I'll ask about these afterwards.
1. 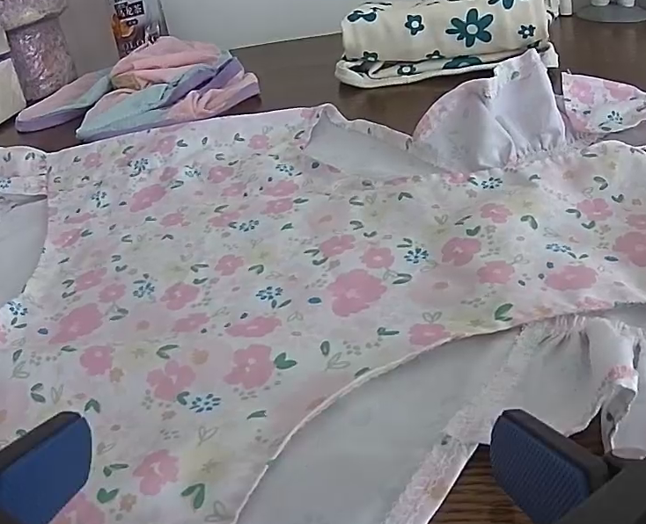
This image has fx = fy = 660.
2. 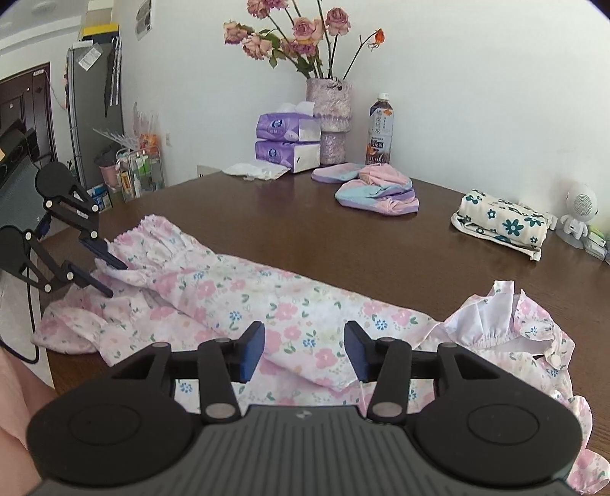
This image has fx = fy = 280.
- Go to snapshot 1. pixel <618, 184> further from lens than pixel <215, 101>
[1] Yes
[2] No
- [2] No
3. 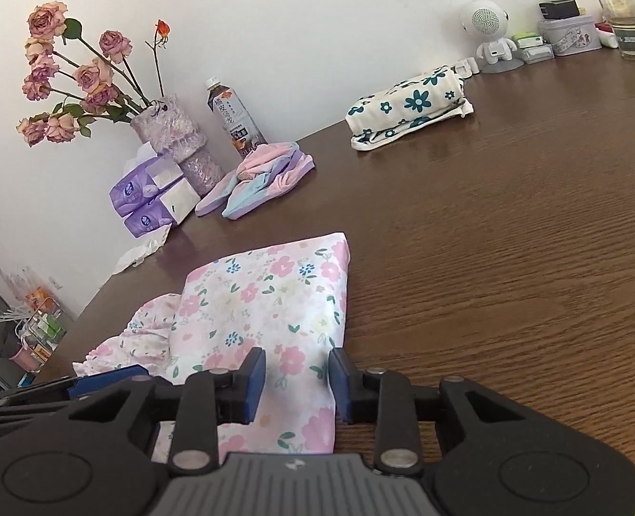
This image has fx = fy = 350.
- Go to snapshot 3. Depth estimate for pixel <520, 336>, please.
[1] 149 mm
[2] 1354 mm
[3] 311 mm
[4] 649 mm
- [1] 149 mm
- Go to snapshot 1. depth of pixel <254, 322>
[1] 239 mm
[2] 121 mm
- [1] 239 mm
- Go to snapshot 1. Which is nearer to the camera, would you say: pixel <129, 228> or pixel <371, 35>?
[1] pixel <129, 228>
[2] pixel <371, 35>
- [1] pixel <129, 228>
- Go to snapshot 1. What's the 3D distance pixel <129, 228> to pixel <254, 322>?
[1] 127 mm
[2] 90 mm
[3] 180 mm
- [1] 127 mm
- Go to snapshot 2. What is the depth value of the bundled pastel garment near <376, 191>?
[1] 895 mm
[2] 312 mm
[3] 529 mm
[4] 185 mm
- [3] 529 mm
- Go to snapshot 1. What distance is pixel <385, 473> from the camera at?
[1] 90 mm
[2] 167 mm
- [2] 167 mm
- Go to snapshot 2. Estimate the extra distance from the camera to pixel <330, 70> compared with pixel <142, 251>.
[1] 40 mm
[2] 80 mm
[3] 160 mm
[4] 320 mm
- [4] 320 mm
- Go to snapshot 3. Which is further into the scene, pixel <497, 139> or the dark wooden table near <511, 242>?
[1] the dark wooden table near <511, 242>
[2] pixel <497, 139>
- [2] pixel <497, 139>
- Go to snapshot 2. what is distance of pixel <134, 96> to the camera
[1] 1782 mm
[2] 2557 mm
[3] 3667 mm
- [1] 1782 mm
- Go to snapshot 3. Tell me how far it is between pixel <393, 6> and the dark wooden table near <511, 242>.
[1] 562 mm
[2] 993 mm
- [1] 562 mm
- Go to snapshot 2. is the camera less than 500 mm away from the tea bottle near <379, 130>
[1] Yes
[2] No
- [2] No
